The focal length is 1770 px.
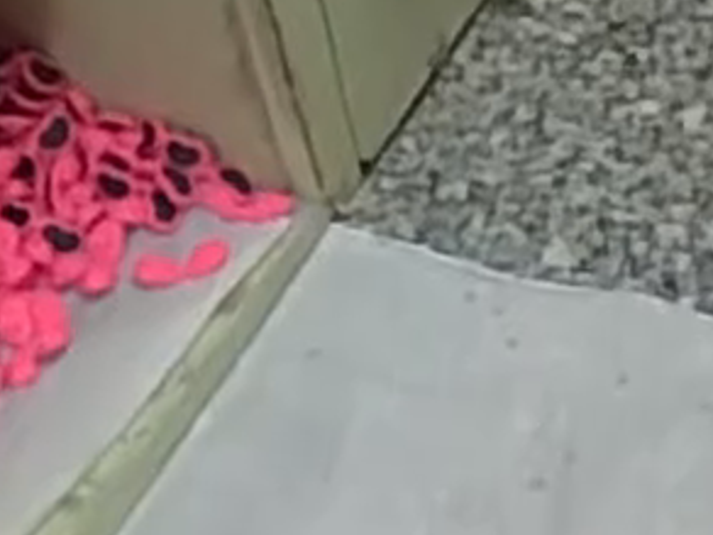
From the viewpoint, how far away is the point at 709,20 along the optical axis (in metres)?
0.522

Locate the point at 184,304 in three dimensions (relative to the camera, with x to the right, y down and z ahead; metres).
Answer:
(-0.043, 0.009, 0.456)

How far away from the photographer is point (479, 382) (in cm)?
44.9

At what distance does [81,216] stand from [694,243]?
160 millimetres

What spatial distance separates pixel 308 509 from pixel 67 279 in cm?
8.6

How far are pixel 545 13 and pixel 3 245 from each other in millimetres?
178

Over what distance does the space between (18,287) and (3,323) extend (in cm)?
1.0

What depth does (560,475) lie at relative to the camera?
423mm

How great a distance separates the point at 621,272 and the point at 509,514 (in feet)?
0.263

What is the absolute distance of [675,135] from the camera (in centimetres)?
49.3

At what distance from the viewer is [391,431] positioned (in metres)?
0.441

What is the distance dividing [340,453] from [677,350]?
0.088 metres

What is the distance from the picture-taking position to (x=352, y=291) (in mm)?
473

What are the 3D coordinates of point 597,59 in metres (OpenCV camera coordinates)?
(0.070, -0.061, 0.518)

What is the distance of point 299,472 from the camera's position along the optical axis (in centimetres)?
43.6

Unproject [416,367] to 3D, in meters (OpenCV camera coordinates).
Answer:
(0.015, 0.026, 0.455)

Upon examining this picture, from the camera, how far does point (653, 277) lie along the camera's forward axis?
0.460 m

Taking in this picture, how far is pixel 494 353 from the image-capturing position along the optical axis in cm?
45.4
